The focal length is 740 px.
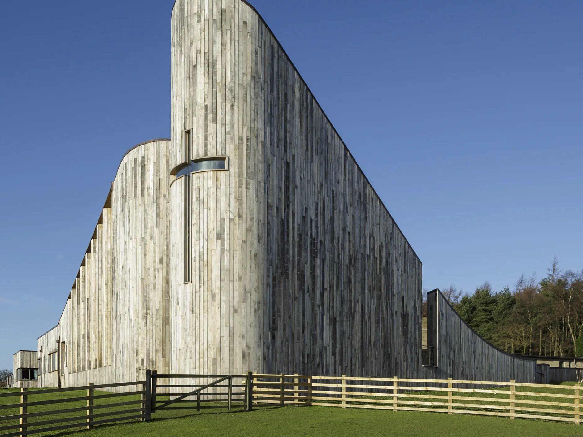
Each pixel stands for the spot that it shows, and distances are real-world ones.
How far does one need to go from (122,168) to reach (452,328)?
21371mm

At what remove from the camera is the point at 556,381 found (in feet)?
206

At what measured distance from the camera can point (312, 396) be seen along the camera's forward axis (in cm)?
2605

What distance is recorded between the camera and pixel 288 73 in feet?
99.7

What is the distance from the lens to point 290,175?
97.6 feet

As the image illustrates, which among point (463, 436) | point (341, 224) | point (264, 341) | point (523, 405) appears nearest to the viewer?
point (463, 436)

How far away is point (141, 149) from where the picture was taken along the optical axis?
1416 inches

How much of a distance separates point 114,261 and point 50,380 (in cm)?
2385

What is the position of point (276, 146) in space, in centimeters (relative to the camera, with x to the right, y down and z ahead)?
(-58, -283, 2903)

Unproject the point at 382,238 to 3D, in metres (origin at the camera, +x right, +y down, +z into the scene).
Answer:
(4.58, 0.99, 37.70)

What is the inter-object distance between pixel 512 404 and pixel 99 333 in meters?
26.9

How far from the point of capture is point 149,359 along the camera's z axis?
1329 inches

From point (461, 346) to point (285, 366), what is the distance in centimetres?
2017

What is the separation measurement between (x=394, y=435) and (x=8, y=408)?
12.7 metres

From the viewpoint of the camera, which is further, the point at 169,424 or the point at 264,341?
the point at 264,341

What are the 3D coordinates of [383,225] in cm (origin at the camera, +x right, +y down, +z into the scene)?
(463, 33, 3780)

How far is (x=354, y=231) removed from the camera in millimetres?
34592

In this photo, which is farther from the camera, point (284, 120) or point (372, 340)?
point (372, 340)

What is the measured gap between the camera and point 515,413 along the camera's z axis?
72.1 ft

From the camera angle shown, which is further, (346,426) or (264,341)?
(264,341)

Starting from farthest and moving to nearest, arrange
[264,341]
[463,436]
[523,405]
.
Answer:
[264,341], [523,405], [463,436]

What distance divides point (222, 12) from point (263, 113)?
14.3ft

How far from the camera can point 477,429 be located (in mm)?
18821
